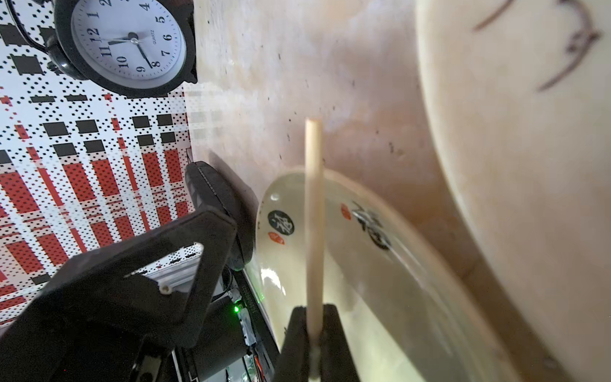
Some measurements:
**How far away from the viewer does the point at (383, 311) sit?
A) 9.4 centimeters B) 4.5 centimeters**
A

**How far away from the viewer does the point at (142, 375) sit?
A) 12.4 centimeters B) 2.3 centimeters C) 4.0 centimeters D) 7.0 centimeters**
A

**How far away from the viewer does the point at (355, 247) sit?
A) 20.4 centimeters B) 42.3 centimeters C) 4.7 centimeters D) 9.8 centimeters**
D

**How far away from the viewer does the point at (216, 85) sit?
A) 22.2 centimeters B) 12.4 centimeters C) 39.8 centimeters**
A

